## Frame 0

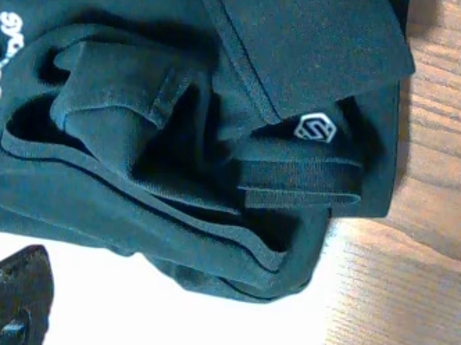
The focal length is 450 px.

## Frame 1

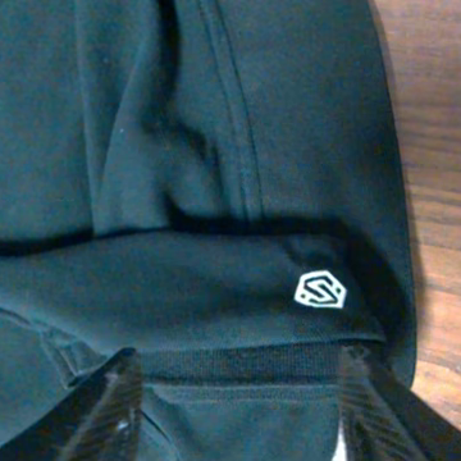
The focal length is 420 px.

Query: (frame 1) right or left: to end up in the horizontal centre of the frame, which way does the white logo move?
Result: left
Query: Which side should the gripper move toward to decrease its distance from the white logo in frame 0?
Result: right
